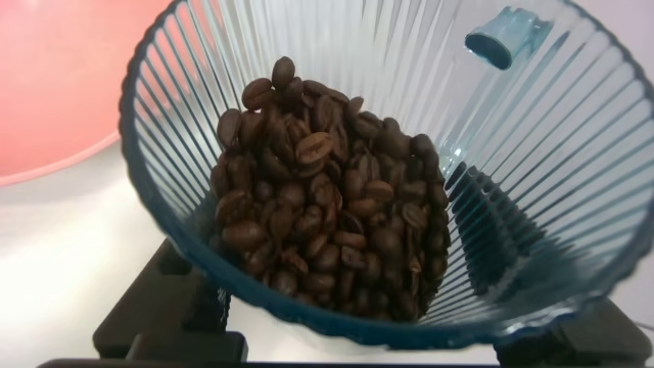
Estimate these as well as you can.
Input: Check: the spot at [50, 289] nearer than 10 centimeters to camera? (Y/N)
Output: N.
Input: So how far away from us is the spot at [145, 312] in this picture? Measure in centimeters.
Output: 6.8 centimeters.
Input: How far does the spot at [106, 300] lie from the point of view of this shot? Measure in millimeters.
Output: 198 millimeters.
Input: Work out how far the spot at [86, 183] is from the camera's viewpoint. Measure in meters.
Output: 0.181 meters.
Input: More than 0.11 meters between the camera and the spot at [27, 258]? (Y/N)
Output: Y.
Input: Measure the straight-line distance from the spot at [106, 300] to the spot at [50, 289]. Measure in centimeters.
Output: 3.0 centimeters.
